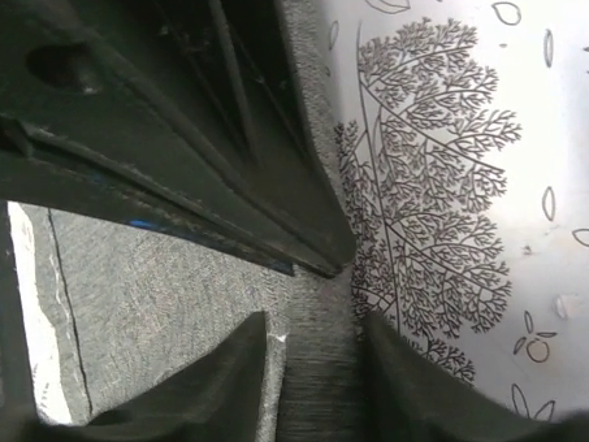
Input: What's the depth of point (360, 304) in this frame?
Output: 0.157 m
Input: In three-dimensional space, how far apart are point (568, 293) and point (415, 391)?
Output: 0.055 m
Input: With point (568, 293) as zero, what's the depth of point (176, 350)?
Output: 0.099 m
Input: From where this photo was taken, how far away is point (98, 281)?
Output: 0.267 m
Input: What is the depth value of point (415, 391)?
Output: 0.084 m
